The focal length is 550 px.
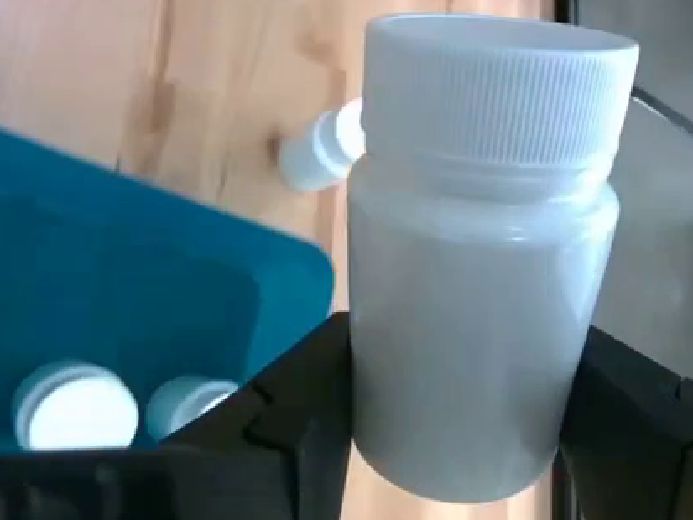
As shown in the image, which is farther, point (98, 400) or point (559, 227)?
point (98, 400)

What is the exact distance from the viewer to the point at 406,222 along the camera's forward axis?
0.209 feet

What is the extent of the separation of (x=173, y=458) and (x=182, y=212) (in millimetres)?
266

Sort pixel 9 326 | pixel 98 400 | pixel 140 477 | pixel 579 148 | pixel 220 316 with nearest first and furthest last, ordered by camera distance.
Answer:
pixel 140 477
pixel 579 148
pixel 98 400
pixel 9 326
pixel 220 316

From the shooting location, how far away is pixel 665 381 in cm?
7.1

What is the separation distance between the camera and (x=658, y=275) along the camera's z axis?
2.19m

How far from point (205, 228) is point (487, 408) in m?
0.25

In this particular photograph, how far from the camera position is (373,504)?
1.182 ft

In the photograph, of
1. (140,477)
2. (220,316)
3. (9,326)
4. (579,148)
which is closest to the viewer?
(140,477)

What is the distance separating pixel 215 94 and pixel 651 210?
235.4cm

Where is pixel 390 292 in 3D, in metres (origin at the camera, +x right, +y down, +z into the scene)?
(0.006, 0.004, 0.071)

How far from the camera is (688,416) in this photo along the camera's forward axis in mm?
62

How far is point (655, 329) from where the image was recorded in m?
2.13

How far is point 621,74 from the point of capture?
2.23 inches

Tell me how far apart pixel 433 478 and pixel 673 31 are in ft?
10.14

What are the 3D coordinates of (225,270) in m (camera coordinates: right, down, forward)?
(-0.068, 0.006, 0.324)

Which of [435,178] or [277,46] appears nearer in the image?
[435,178]

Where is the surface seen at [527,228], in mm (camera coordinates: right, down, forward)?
(21, -4, 60)

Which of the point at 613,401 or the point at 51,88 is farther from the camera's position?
the point at 51,88

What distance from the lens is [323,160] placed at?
1.015ft

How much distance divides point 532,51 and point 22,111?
292 mm

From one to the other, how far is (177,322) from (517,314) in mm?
269

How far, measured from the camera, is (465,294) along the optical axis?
0.214 feet
